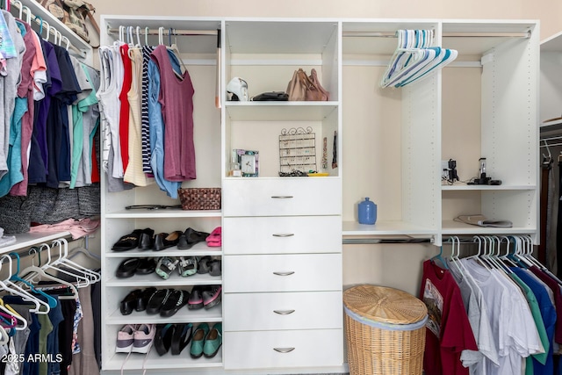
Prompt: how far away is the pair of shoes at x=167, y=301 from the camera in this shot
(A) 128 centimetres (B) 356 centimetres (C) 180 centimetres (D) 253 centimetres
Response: C

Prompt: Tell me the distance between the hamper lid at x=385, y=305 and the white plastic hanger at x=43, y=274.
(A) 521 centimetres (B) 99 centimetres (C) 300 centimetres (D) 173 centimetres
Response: D

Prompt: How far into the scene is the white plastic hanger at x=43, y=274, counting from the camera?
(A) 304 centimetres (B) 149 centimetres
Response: B

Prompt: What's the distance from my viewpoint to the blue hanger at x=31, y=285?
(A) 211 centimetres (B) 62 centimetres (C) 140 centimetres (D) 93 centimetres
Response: C

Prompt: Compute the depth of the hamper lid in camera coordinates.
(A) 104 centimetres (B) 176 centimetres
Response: B

